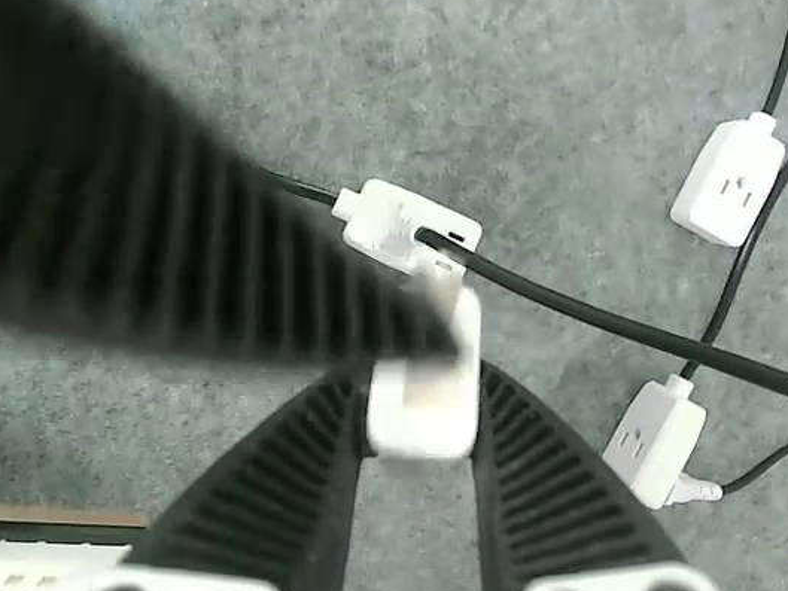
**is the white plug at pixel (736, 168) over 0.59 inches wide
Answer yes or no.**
Yes

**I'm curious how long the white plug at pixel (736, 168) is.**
2.3 inches

